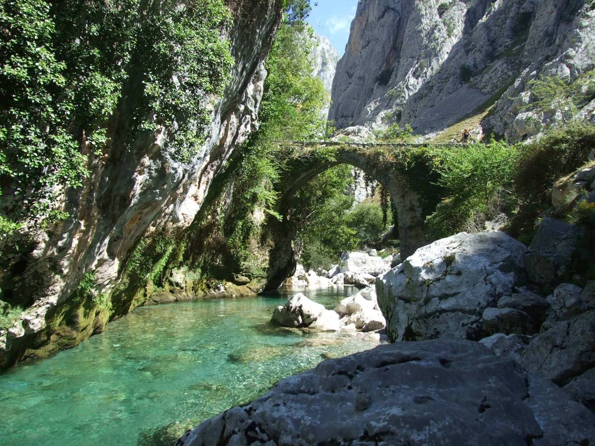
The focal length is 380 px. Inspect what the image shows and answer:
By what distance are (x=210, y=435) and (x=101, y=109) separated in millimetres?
3807

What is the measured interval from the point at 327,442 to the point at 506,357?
1.90m

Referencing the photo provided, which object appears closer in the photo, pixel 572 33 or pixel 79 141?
pixel 79 141

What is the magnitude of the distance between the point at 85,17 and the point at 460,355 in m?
5.60

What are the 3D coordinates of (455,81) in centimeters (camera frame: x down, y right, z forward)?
(-1993, 2234, 5341)

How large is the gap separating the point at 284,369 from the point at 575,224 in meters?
4.59

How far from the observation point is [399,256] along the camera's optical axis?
1761 cm

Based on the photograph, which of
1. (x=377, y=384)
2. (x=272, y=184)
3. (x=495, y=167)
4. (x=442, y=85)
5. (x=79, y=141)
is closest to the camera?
(x=377, y=384)

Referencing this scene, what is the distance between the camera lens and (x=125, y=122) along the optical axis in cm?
567

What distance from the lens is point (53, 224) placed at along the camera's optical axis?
16.2 feet

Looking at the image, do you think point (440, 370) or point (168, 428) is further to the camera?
point (168, 428)

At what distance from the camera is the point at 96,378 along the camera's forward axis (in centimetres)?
534

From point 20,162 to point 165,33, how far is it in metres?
2.81

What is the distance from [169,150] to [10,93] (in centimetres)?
271

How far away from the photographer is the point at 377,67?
75000 millimetres

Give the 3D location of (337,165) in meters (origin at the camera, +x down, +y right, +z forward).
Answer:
(-2.98, 2.06, 19.45)

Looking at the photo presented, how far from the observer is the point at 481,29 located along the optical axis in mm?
53125

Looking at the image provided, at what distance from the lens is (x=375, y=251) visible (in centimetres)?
3484

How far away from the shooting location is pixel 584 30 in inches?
1206

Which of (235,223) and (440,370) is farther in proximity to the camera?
(235,223)

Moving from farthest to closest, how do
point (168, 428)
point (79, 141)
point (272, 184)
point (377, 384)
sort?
point (272, 184) > point (79, 141) > point (168, 428) > point (377, 384)

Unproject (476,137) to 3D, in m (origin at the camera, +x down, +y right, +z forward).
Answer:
(-8.14, 17.05, 35.94)

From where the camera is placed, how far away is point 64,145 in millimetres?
4168
